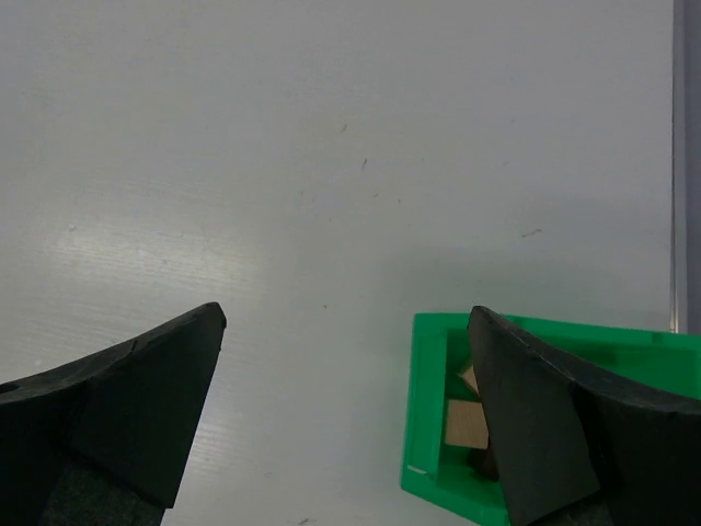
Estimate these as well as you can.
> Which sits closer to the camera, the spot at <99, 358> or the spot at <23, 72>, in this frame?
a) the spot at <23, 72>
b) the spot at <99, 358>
b) the spot at <99, 358>
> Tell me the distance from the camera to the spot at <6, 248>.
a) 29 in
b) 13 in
b) 13 in
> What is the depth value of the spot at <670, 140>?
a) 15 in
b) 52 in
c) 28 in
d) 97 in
a) 15 in
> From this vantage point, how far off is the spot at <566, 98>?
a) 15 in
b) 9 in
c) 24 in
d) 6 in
a) 15 in
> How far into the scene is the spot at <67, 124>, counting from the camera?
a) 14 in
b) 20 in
a) 14 in
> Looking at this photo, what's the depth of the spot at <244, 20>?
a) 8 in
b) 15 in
b) 15 in
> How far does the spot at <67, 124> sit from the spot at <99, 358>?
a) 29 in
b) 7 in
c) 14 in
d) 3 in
c) 14 in
